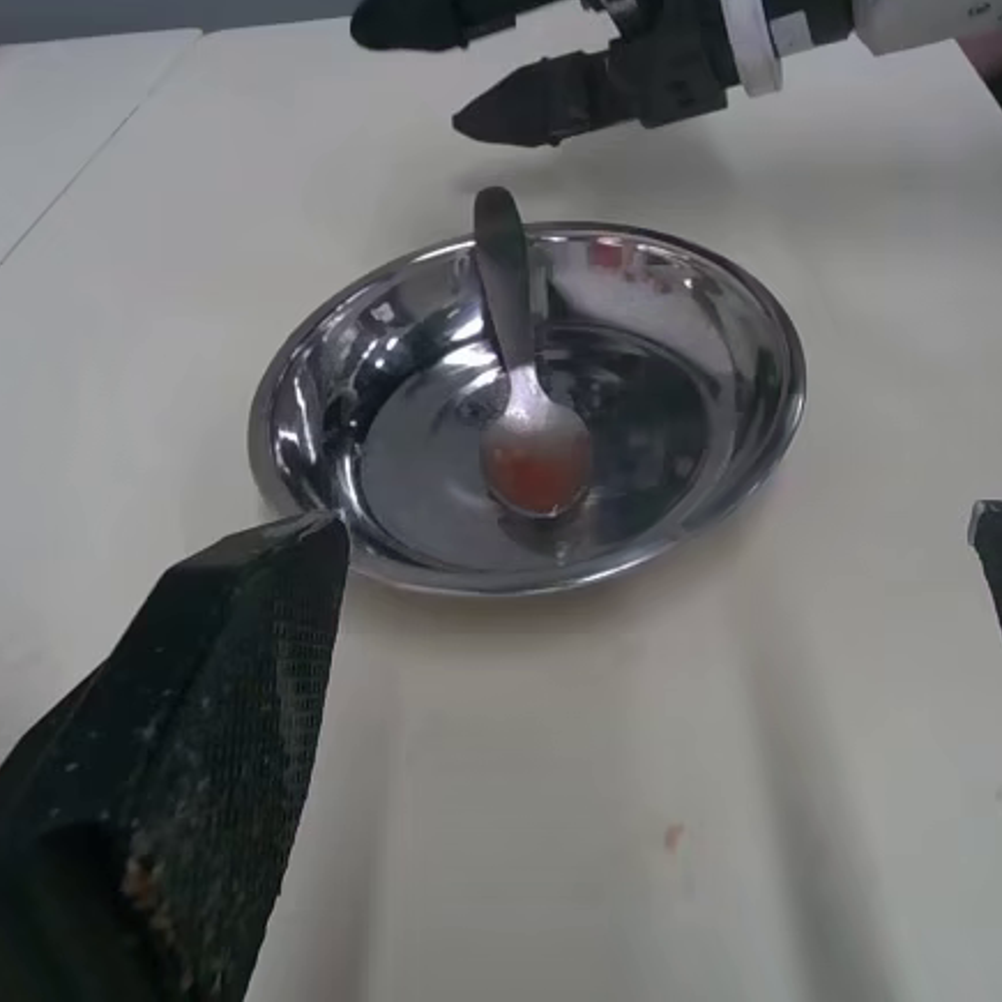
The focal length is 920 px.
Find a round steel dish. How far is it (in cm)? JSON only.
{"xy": [669, 346], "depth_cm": 25.4}
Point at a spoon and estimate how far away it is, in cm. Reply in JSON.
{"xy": [535, 443], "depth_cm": 22.6}
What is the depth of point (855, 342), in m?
0.27
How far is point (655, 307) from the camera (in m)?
0.26
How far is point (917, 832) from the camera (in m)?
0.17
